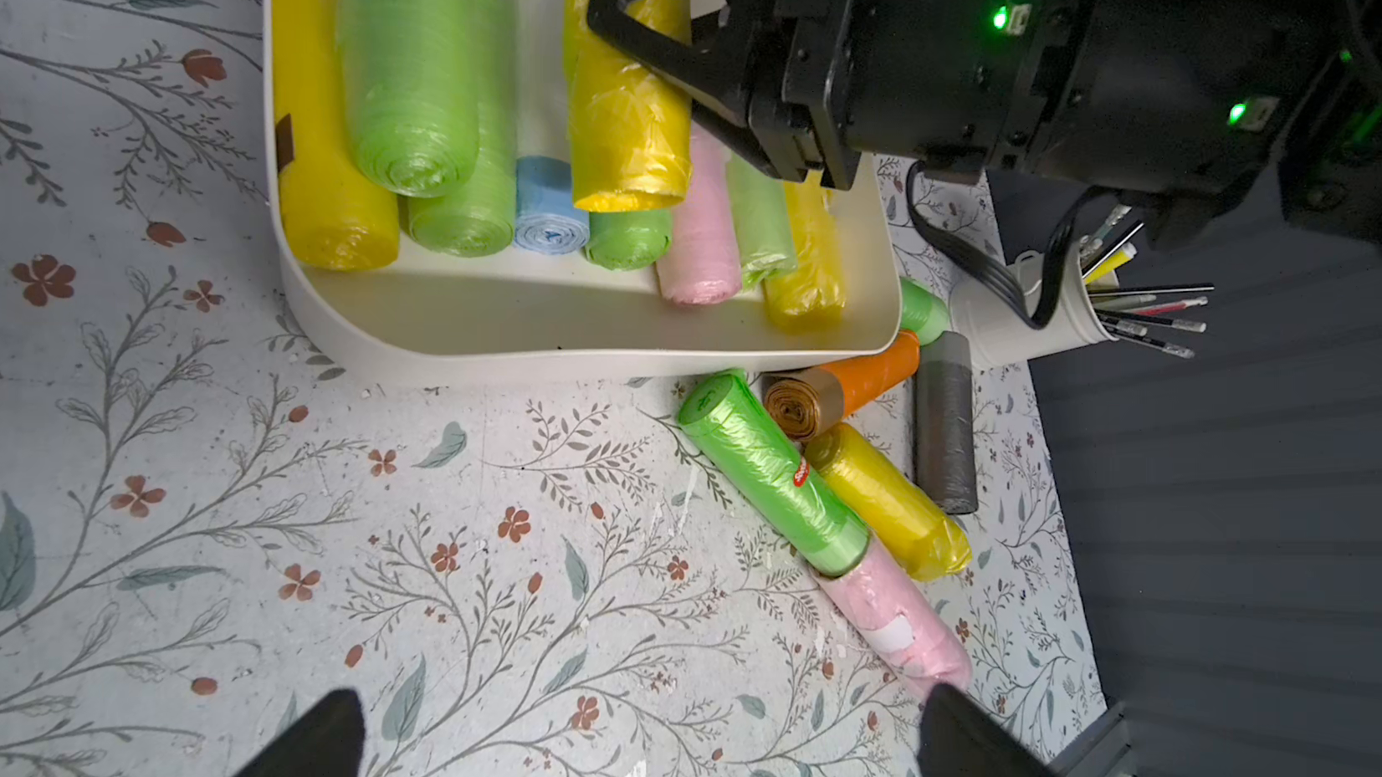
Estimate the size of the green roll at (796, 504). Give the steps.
Real span ~ 15.1 cm
Edge pixels: (697, 385), (850, 569)
Span in the image = sqrt((850 - 697)**2 + (569 - 385)**2) = 239 px
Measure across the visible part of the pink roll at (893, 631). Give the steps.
Real span ~ 4.6 cm
Edge pixels: (874, 648), (928, 604)
Span in the image = sqrt((928 - 874)**2 + (648 - 604)**2) = 70 px
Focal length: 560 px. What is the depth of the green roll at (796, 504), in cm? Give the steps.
Distance from the camera = focal length * real span / span in the image = 560 * 15.1 / 239 = 35.4 cm
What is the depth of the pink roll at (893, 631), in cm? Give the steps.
Distance from the camera = focal length * real span / span in the image = 560 * 4.6 / 70 = 36.8 cm
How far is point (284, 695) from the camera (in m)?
0.218
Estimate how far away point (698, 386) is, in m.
0.352
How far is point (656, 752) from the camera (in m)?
0.303
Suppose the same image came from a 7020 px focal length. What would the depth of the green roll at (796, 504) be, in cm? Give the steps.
Distance from the camera = focal length * real span / span in the image = 7020 * 15.1 / 239 = 443.5 cm
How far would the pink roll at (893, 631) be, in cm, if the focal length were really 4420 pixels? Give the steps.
Distance from the camera = focal length * real span / span in the image = 4420 * 4.6 / 70 = 290.5 cm
